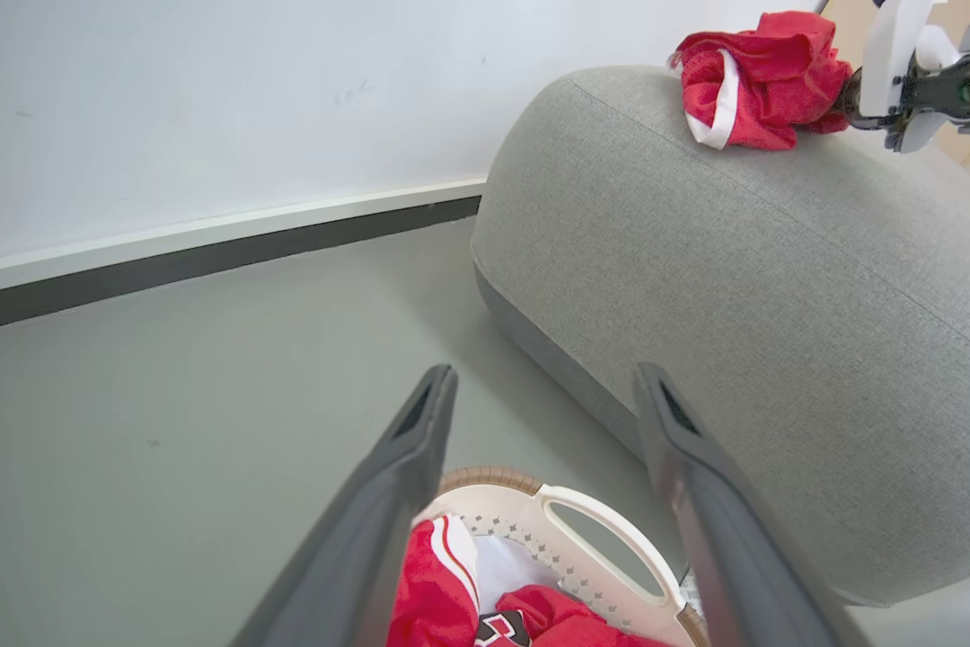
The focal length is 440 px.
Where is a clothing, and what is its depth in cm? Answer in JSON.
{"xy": [762, 77], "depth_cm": 31.8}
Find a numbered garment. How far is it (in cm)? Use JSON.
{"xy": [539, 616], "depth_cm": 29.0}
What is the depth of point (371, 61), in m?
0.489
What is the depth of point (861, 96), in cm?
31.0
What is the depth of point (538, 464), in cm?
47.8
